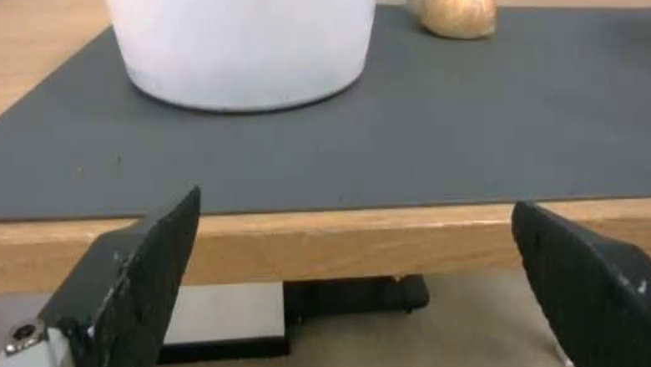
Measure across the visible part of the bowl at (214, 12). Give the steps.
Actual span ≈ 18.3 cm
Endpoints: (109, 12), (374, 12)
Span in pixels = 374 - 109 = 265 px
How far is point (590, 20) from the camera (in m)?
0.53
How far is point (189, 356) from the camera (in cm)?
112.2
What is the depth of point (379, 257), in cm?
20.2
